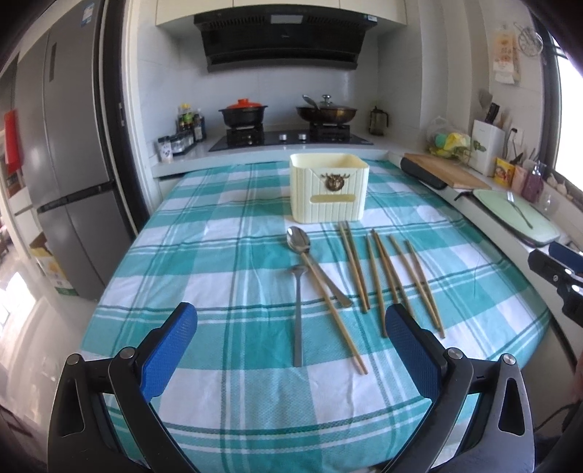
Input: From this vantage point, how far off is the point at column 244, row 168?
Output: Approximately 81.5 centimetres.
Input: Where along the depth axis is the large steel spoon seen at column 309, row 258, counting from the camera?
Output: Looks like 39.1 centimetres.
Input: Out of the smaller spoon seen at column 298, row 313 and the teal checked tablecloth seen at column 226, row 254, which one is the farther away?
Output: The teal checked tablecloth is farther.
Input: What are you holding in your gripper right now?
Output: Nothing, the gripper is empty.
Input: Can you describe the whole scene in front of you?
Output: I'm looking at a kitchen with a table covered by a pale blue checked cloth, where metal spoons and several thin sticks lie in front of a cream box. Behind it is a counter with cookware under a dark range hood. A tall grey fridge stands on the left, and a counter with a cutting board and utensils runs along the right.
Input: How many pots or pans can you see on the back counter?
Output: There are two.
